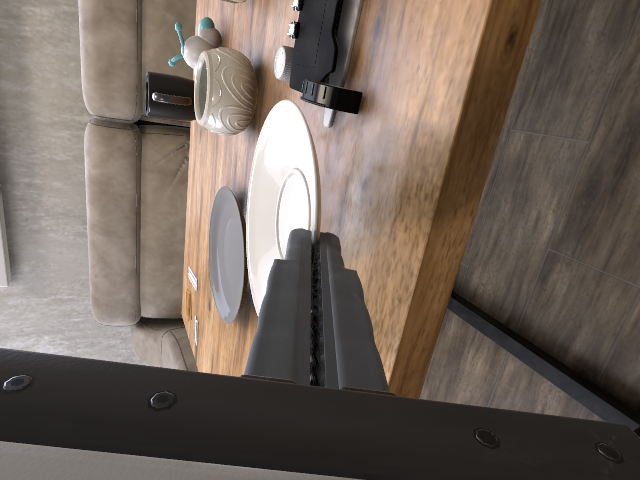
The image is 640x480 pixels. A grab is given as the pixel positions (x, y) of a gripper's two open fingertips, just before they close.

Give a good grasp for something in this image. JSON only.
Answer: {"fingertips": [[332, 122], [343, 70]]}

